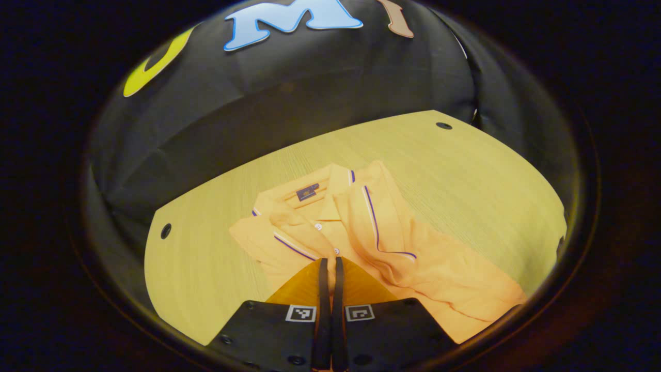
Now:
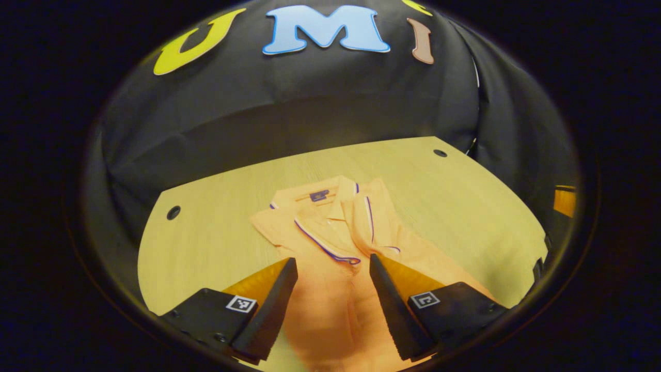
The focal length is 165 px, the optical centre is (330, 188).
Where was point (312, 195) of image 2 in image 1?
[299, 193]
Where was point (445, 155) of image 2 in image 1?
[449, 127]
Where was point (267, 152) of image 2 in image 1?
[249, 151]
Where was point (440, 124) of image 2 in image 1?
[437, 97]
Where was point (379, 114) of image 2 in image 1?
[367, 91]
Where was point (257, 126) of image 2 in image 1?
[233, 125]
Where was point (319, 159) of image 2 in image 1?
[307, 149]
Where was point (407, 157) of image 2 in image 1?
[408, 133]
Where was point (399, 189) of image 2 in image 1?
[405, 171]
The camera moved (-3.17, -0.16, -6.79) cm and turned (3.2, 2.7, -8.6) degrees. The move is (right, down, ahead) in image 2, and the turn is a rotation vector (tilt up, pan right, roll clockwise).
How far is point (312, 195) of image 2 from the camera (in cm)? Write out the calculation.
In image 1: (299, 193)
Lens distortion: small
With the camera's turn undone = (299, 193) rotated by (-3.2, -2.7, 8.6) degrees = (290, 197)
Shift in x = 290 - 312 = -22 px
Pixels from centre = 290 - 330 = -40 px
Depth = (focal length * move right - pixels from centre * move ahead) / shift = (165 * (-3.17) - (-40) * (-6.79)) / (-22) = (-523.05 - 271.6) / (-22) = -794.65 / (-22) = 36.1 cm
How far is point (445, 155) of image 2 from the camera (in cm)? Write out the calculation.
In image 1: (449, 127)
Lens distortion: too large to triangulate
Estimated depth ≈ 50.0 cm
